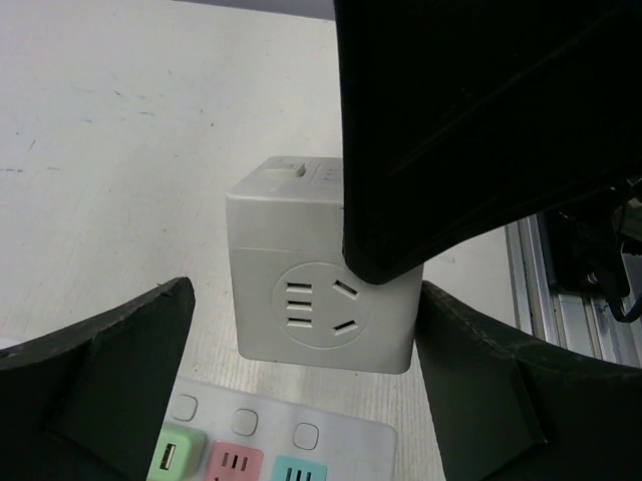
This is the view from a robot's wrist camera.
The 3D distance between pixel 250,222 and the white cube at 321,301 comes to 0.032 m.
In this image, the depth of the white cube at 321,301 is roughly 0.119 m.
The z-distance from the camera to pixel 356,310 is 0.119 m.
